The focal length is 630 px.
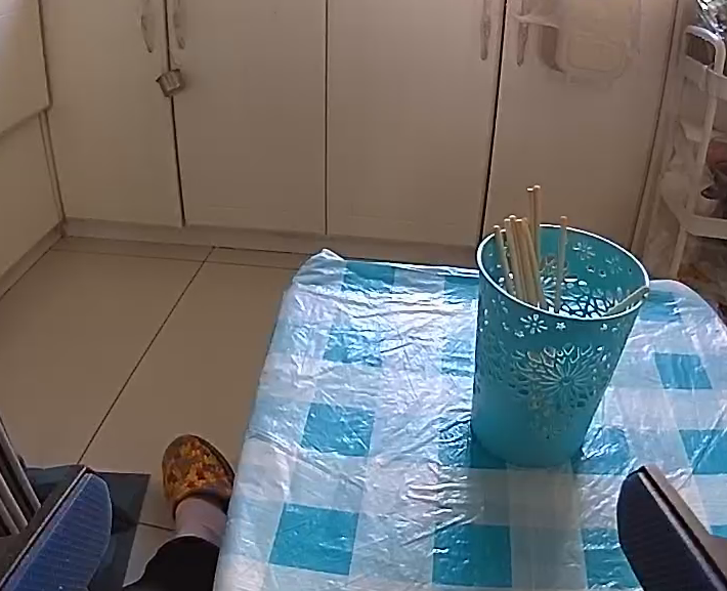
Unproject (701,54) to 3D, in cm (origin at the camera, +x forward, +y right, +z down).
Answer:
(101.3, 64.4, -45.7)

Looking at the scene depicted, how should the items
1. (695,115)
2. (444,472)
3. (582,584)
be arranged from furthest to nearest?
(695,115), (444,472), (582,584)

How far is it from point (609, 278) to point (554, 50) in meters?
0.861

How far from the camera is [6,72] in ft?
3.902

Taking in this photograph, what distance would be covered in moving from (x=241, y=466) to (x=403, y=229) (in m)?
1.078

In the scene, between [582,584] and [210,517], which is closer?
[582,584]

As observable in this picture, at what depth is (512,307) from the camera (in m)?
0.409

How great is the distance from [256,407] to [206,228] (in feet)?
3.636

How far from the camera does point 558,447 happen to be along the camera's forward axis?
1.546 ft

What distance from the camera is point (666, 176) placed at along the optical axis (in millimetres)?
1193

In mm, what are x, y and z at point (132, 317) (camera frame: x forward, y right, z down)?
(1359, -522, 48)

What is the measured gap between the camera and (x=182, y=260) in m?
1.560

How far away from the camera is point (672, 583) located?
0.284 ft

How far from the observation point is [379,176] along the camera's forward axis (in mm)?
1425

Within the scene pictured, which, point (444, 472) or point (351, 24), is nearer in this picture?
point (444, 472)

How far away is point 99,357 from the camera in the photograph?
124.1 cm

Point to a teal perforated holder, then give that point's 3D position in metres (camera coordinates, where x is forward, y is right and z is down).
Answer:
(555, 352), at (0.410, 0.129, 0.039)

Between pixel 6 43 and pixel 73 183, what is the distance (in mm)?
449
